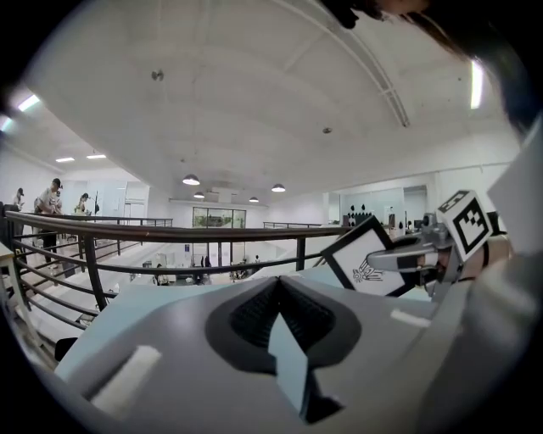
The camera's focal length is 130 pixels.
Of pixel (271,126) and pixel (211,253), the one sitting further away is pixel (211,253).
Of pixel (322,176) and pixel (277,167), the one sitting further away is pixel (277,167).
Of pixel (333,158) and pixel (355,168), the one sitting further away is pixel (333,158).
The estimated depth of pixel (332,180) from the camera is 3.9 m.
